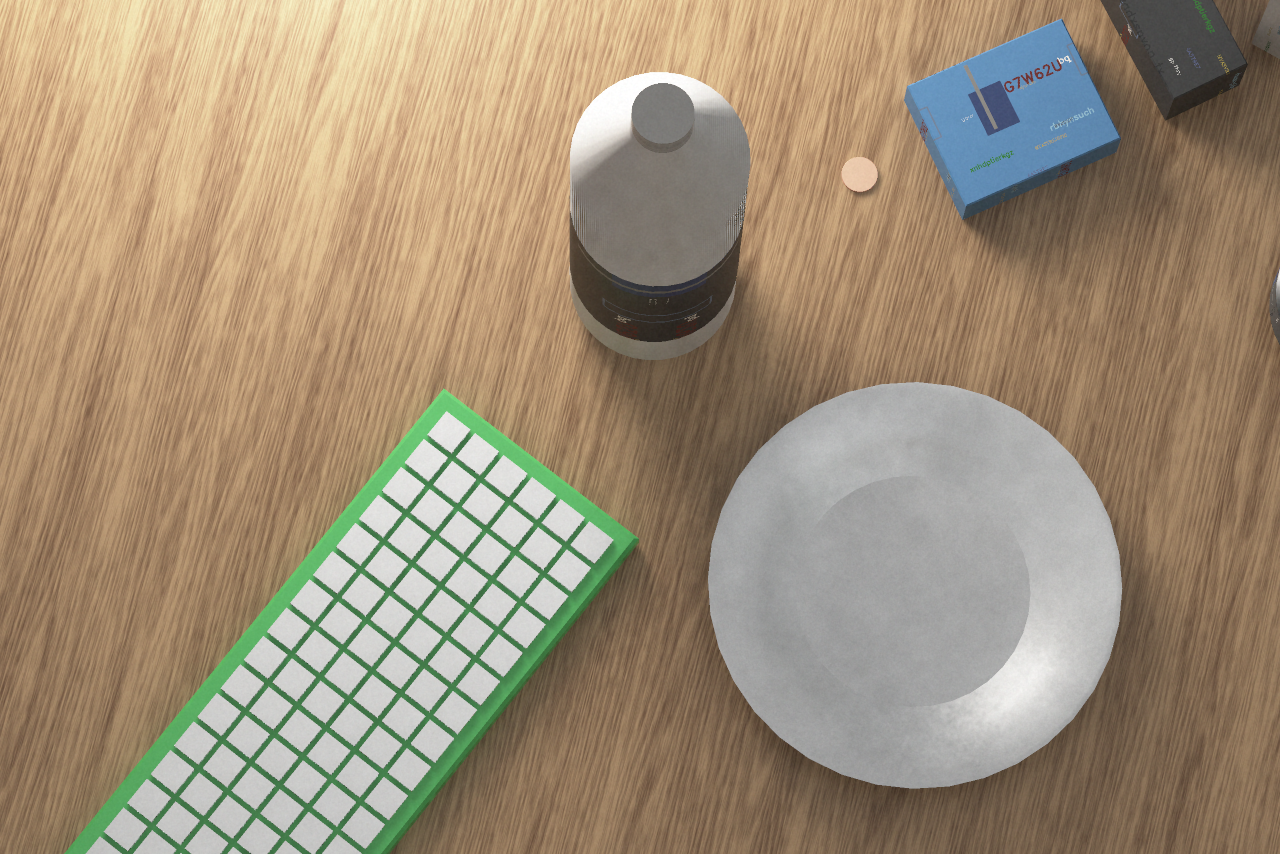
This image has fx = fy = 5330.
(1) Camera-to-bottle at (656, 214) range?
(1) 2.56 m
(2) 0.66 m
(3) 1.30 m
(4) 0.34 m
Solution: 1
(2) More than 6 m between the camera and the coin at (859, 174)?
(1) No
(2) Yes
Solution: 1
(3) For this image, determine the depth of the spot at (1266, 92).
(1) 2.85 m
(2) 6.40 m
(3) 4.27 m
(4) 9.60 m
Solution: 1
